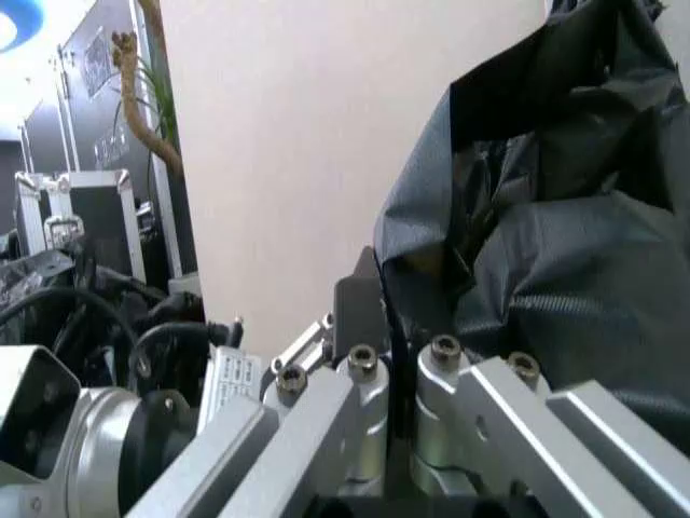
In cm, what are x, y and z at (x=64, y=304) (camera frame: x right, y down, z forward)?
(-55.9, 6.5, 69.9)

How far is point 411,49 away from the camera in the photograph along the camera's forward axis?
36.6 centimetres

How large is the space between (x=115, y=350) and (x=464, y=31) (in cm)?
72.4

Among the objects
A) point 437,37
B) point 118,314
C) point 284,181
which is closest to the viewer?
point 437,37

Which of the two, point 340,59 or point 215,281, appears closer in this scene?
point 340,59

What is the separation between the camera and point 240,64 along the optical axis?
1.690 feet

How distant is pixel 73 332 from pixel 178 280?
51.2 centimetres

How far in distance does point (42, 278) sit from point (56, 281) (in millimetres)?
23

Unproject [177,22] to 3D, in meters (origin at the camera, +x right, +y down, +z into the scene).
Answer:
(-0.280, -0.306, 0.591)

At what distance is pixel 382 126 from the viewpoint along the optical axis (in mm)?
394

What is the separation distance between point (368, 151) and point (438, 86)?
0.308 feet

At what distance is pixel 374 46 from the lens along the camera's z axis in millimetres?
390

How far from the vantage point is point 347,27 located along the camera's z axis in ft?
1.335

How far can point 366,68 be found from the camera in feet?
1.308

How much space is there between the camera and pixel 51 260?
28.83 inches

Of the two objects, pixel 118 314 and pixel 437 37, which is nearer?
pixel 437 37

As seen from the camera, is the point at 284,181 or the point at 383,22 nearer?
the point at 383,22

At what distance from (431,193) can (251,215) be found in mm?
441

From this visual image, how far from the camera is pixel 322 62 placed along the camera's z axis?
431mm

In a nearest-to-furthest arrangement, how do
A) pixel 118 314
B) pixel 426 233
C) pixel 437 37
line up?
1. pixel 426 233
2. pixel 437 37
3. pixel 118 314

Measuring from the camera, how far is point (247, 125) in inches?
20.52

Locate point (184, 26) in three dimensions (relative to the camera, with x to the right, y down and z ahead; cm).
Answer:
(-26.3, -29.6, 58.2)

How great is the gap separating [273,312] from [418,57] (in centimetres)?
32.9
